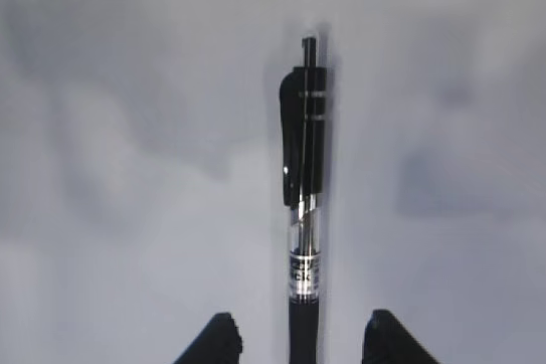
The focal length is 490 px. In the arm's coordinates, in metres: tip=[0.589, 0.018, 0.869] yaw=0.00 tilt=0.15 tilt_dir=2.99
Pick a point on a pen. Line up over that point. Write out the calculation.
Pen: pixel (304, 262)
Spot straight below the gripper: (321, 219)
Error right in the picture ≈ -0.006 m
Error up in the picture ≈ -0.015 m
Picture right, in the arm's axes = (cos(yaw), sin(yaw)) = (cos(0.00), sin(0.00)) = (1.000, 0.000)
Picture up, in the arm's axes = (-sin(yaw), cos(yaw)) = (0.000, 1.000)
Move = error right · picture right + error up · picture up = -0.006 · (1.000, 0.000) + (-0.015) · (0.000, 1.000) = (-0.006, -0.015) m
Target = tip + move = (0.589, 0.018) + (-0.006, -0.015) = (0.583, 0.003) m
Distance to move = √((-0.006)² + (-0.015)²) = 0.016 m
Already lined up (within 0.02 m)? 0.016 < 0.02, so yes
